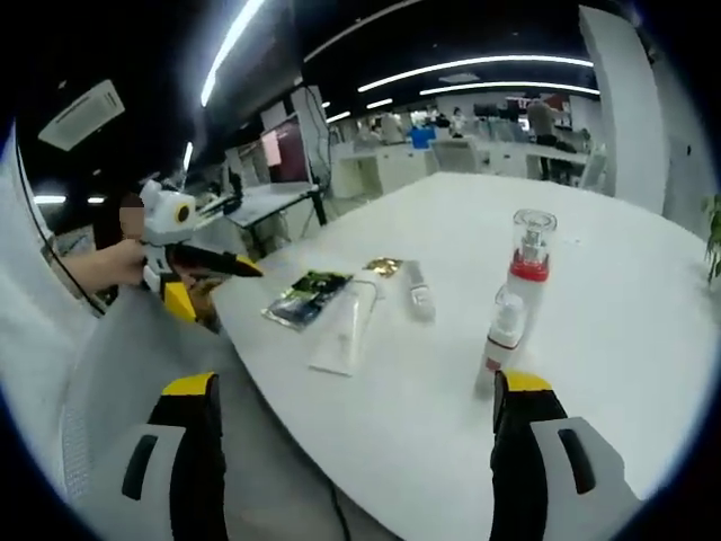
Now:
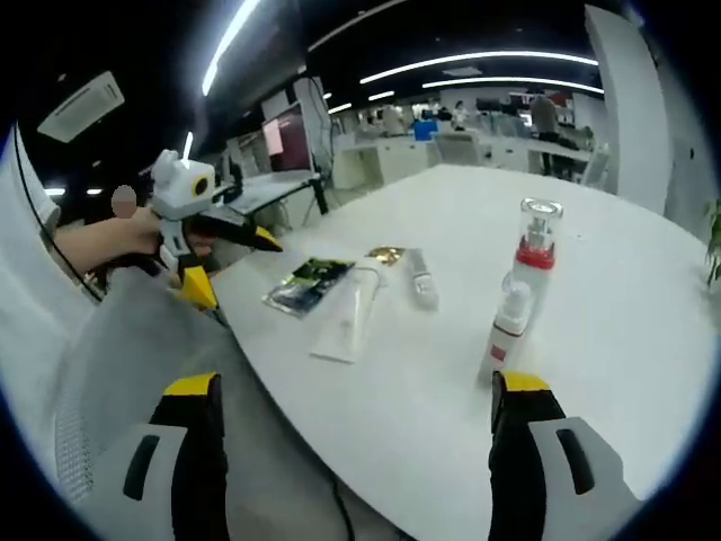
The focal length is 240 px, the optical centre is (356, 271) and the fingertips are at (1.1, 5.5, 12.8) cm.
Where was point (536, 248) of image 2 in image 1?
[530, 261]
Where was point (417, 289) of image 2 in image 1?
[414, 300]
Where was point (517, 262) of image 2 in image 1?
[511, 274]
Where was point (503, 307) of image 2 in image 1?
[496, 320]
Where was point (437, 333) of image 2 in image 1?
[434, 344]
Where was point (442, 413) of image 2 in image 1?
[439, 423]
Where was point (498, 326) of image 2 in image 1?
[492, 339]
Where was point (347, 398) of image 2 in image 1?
[345, 410]
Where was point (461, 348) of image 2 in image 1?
[457, 359]
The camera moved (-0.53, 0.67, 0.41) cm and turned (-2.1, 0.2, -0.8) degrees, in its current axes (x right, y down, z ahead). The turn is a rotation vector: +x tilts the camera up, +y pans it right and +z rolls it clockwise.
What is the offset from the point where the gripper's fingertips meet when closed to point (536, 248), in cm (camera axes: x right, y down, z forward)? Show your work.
Same point in image 1: (530, 261)
Lens distortion: too large to triangulate
Estimated depth ≈ 15.7 cm
Right of the camera ≈ 15.0 cm
Down from the camera ≈ -1.9 cm
Offset = (right, down, depth) - fingertips = (15.0, -1.9, 15.7) - (1.1, 5.5, 12.8) = (13.9, -7.4, 2.9) cm
Would closing now pinch that exact spot? no
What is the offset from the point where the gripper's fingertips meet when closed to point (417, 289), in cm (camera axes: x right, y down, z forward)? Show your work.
Same point in image 1: (414, 300)
Lens distortion: small
Without the rotation = (414, 300) rotated by (2.1, -0.2, 0.8) degrees = (413, 292)
Parallax in x = 413 - 417 = -4 px, too small to triangulate
Estimated depth ≈ 33.3 cm
Right of the camera ≈ 8.7 cm
Down from the camera ≈ 2.5 cm
Offset = (right, down, depth) - fingertips = (8.7, 2.5, 33.3) - (1.1, 5.5, 12.8) = (7.6, -3.0, 20.5) cm
Would closing now pinch that exact spot? no
